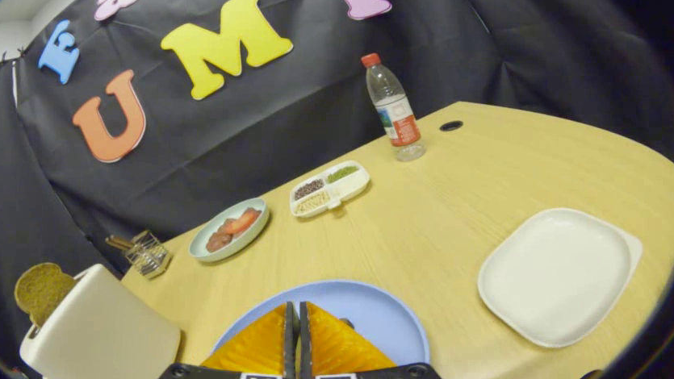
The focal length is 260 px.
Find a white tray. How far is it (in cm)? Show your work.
Location: (345, 188)
Opposite edges: (290, 205), (367, 173)
Apparent size = √((367 - 290)² + (205 - 173)²) = 83 px
Physical size ≈ 16.7 cm
Depth = focal length × physical size / apparent size = 260 × 16.7 / 83 = 52.3 cm
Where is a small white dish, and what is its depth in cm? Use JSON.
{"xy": [198, 247], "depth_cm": 52.3}
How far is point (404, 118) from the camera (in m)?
0.429
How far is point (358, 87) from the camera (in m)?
0.738
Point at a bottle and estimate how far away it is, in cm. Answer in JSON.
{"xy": [391, 106], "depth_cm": 42.2}
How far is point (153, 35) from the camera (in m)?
0.602
